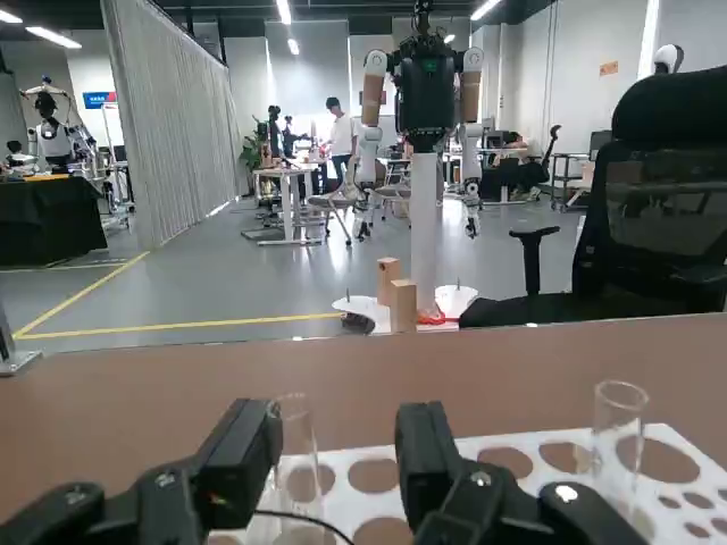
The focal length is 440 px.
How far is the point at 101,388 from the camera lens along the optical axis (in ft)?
1.434

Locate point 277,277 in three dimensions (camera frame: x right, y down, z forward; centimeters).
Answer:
(-69.4, 0.4, 342.1)

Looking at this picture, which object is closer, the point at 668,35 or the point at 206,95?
the point at 668,35

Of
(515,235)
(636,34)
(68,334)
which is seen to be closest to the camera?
(515,235)

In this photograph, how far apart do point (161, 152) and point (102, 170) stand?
158.9 cm

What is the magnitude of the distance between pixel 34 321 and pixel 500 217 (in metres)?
4.915

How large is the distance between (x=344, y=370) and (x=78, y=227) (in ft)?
15.317

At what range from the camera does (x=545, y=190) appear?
6.810m

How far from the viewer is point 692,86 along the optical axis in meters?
1.249

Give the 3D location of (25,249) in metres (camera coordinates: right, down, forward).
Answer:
(-3.024, -0.248, 3.856)

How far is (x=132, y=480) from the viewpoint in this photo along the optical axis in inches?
12.44

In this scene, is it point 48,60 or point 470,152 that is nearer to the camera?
point 470,152

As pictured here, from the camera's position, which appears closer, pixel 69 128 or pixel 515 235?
pixel 515 235

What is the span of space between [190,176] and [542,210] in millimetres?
4709

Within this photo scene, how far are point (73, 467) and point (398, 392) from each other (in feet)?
0.881

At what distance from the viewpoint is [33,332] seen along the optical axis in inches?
100.47

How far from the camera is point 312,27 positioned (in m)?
6.338

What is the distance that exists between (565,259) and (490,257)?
24.35 inches

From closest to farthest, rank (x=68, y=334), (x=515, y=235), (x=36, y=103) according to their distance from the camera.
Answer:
1. (x=515, y=235)
2. (x=68, y=334)
3. (x=36, y=103)

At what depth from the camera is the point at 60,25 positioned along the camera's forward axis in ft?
19.976

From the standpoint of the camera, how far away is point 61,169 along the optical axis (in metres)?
4.852

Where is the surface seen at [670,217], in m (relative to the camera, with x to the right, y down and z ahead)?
(0.926, -0.182, 1.328)

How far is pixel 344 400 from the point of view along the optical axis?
405mm
